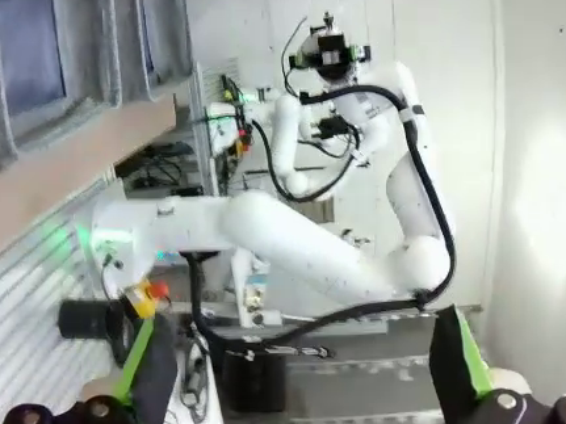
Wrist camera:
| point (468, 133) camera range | 352cm |
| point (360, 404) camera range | 334cm |
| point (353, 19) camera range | 332cm |
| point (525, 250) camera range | 309cm |
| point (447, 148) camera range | 358cm |
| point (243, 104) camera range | 218cm |
